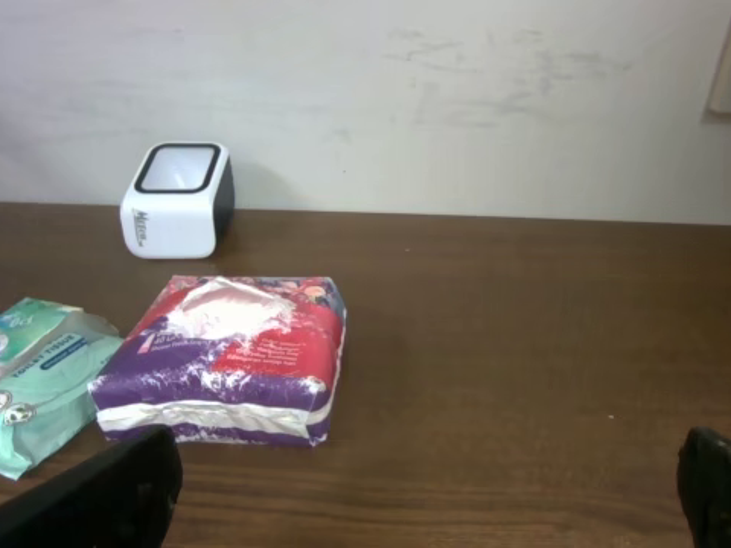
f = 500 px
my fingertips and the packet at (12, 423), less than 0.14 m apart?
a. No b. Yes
a
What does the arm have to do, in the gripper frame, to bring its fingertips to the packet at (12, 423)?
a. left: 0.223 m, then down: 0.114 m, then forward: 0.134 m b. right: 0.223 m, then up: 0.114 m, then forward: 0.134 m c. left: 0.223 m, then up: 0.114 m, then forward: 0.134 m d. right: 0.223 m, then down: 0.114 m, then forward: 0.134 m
a
